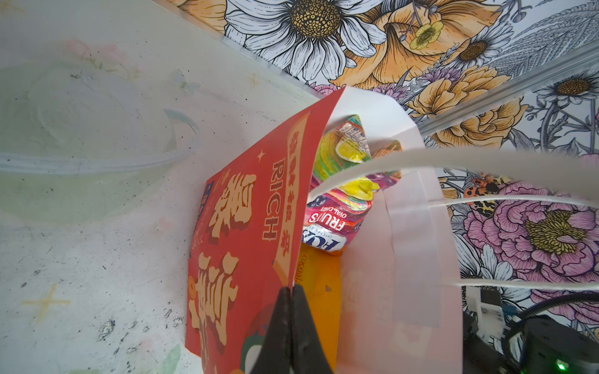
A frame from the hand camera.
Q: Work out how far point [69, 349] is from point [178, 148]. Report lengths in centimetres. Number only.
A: 23.8
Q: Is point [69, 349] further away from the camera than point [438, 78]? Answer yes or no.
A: no
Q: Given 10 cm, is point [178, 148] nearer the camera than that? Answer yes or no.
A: no
